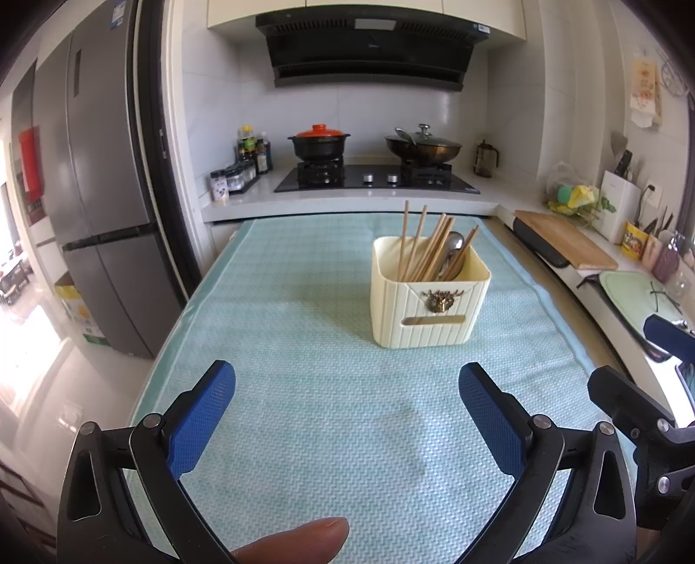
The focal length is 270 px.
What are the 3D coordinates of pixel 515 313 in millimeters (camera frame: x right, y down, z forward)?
(330, 51, 446)

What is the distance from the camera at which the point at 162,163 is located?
619 millimetres

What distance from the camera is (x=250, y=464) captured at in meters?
0.251

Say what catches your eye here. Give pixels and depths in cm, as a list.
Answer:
- mat (304, 412): 31.4 cm

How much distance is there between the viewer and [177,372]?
0.351 metres

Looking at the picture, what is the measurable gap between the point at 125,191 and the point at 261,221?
0.548 meters

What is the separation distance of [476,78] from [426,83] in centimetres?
33.2

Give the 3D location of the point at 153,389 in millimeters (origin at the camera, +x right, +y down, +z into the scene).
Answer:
(-302, 161, 319)

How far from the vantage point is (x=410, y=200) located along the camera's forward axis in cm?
79.3

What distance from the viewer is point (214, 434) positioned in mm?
277

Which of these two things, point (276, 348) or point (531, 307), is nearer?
point (276, 348)

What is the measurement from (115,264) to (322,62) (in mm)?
1247

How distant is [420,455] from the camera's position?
0.842 ft

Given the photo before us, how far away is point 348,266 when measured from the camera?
586 mm

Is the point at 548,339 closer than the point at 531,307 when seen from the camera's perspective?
Yes

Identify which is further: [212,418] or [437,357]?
[437,357]

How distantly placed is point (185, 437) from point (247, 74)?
57.83 inches

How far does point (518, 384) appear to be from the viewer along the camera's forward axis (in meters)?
0.321
